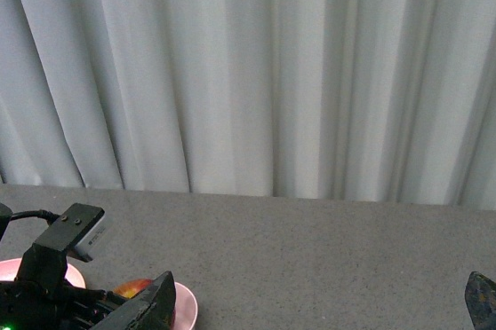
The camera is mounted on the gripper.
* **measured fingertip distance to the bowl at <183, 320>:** 37.8 cm.
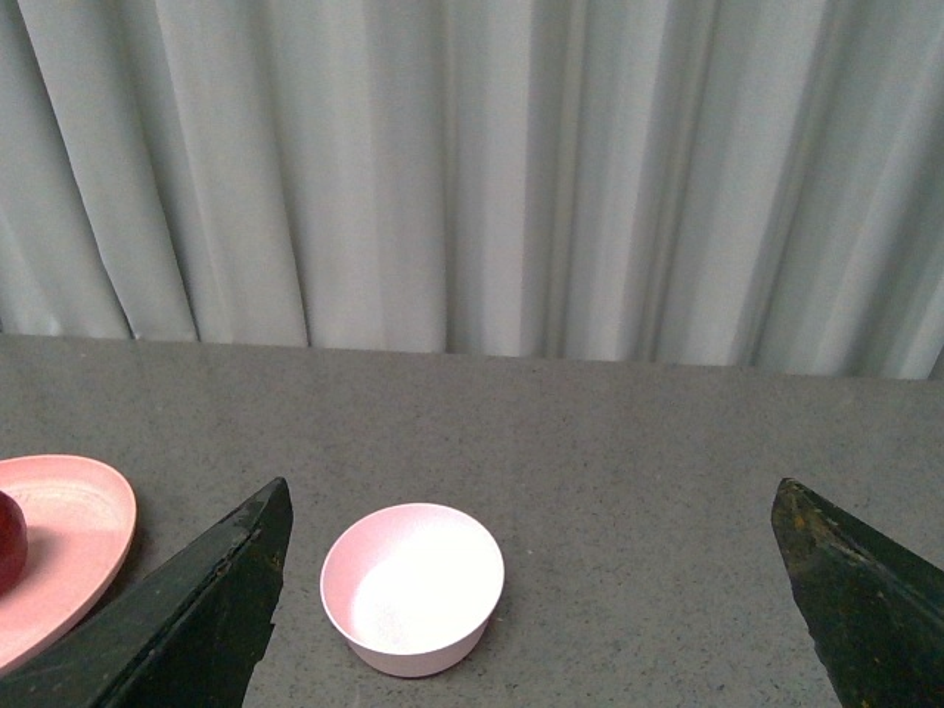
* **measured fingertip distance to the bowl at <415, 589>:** 36.1 cm.
